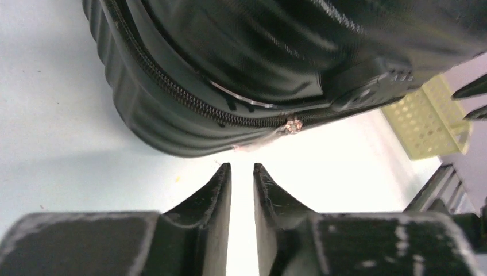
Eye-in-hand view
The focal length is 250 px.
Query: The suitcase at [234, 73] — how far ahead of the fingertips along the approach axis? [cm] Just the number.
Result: 0.6
